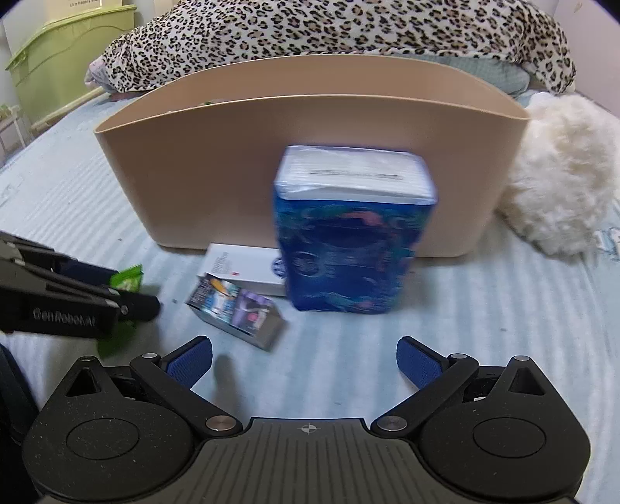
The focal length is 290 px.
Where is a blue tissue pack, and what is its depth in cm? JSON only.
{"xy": [348, 229], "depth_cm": 12.5}
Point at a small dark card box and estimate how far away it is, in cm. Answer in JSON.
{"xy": [236, 310], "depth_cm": 15.6}
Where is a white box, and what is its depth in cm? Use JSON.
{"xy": [243, 271], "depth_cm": 18.3}
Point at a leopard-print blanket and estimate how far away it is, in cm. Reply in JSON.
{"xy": [329, 27], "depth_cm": 49.4}
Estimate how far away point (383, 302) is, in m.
0.17
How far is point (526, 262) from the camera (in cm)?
19.3
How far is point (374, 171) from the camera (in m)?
0.12
